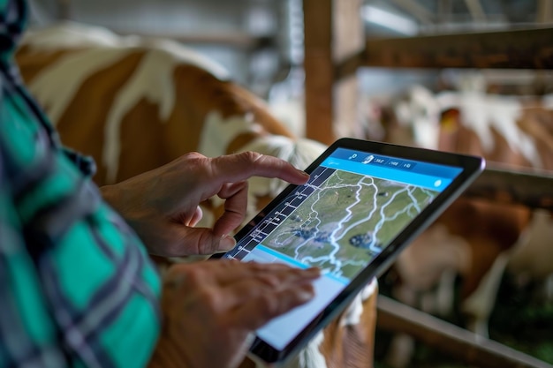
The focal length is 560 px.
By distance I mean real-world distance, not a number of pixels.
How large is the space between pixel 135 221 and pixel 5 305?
238 millimetres

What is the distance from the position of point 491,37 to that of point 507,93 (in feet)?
12.1

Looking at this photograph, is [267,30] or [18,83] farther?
[267,30]

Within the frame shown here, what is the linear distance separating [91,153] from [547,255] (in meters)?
1.59

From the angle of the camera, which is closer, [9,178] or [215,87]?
[9,178]

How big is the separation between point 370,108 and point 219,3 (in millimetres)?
1824

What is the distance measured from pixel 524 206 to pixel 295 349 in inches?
28.4

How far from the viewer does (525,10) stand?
4.50 metres

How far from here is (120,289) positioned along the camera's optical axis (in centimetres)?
26

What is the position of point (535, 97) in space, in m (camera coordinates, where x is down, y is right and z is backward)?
(-0.49, 1.48, -3.22)

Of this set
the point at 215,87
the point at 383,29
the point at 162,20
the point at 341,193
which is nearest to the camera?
the point at 341,193

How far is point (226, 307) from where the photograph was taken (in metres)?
0.29

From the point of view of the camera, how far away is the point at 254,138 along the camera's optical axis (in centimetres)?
78

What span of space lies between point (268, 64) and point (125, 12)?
99 centimetres

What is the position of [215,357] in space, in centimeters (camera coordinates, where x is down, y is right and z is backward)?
(9, -3, -29)

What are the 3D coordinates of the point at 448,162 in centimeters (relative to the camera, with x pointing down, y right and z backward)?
(-1, 12, -39)

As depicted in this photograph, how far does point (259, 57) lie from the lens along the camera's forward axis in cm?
388

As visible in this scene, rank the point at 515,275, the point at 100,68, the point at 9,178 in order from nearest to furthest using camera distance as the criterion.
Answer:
the point at 9,178, the point at 100,68, the point at 515,275

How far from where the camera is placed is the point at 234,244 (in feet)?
1.48

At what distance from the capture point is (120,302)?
26 centimetres

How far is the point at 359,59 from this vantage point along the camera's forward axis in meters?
1.12

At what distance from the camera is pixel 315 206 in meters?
0.43

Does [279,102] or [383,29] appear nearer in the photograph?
[279,102]
